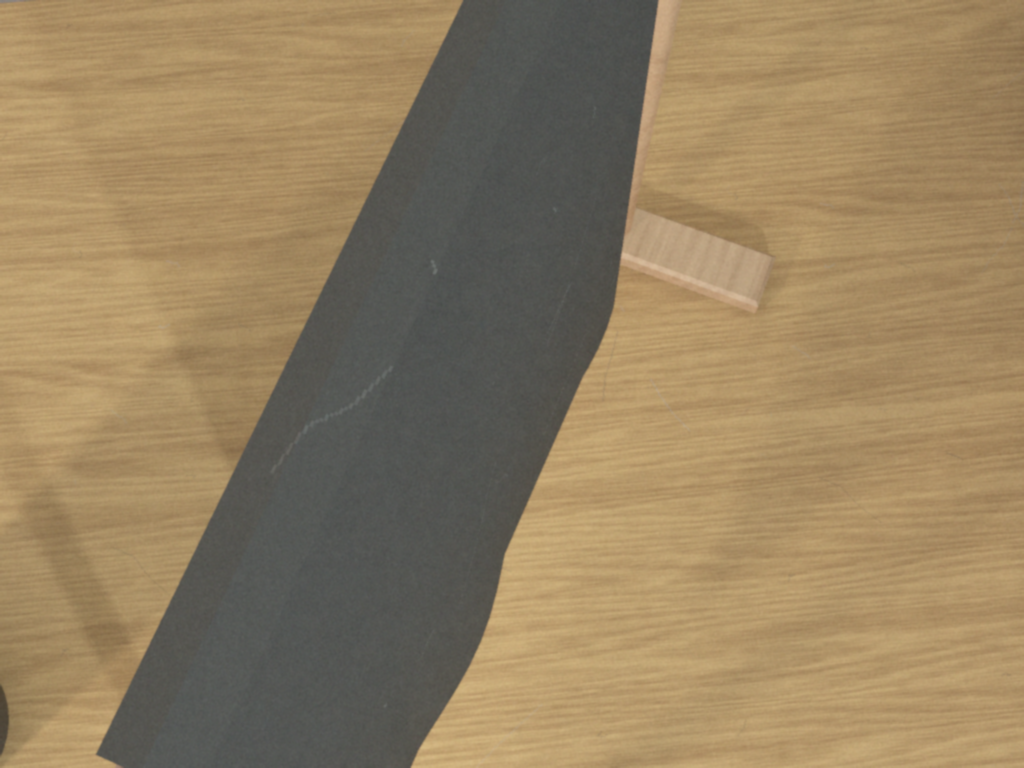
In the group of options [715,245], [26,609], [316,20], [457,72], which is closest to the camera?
[457,72]

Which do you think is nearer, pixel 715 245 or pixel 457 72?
pixel 457 72

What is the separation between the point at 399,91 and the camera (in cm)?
71.7

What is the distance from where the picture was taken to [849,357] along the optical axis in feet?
2.195

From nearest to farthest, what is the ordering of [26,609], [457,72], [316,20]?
[457,72], [26,609], [316,20]

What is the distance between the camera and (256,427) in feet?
0.726

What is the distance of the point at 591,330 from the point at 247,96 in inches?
11.45

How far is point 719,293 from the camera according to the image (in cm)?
66.9

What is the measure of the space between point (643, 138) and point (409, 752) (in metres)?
0.278

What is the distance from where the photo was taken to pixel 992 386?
66.5cm

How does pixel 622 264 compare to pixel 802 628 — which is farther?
pixel 622 264

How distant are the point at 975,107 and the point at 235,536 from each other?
611 mm

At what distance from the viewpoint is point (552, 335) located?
0.413 meters

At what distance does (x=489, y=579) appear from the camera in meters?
0.485

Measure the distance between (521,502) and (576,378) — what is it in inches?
2.23

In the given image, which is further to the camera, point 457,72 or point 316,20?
point 316,20

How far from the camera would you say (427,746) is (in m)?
0.602

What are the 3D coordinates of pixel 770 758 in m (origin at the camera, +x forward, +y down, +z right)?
(0.603, 0.169, 0.117)

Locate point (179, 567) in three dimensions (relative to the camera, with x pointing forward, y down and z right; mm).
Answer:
(628, 86, -157)

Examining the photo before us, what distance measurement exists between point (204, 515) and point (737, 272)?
0.945ft

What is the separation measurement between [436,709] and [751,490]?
8.56 inches

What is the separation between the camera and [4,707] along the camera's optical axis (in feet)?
1.969

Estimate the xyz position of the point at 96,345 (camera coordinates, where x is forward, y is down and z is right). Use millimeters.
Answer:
(665, -19, -207)
